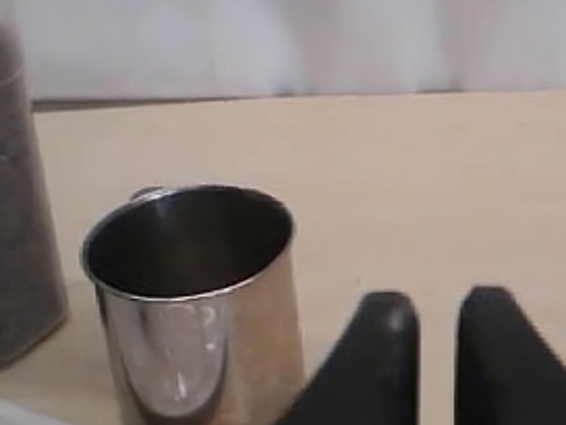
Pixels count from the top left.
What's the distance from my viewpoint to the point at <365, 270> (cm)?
Depth: 53.0 cm.
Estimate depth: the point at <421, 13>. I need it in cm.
Its depth is about 68.7 cm.
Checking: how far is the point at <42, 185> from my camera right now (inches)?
It's roughly 19.0 in from the lens.
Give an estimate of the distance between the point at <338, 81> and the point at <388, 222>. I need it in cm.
Roughly 18.3 cm in a straight line.
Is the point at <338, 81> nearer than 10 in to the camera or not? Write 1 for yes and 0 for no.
0
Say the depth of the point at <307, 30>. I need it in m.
Around 0.703 m.
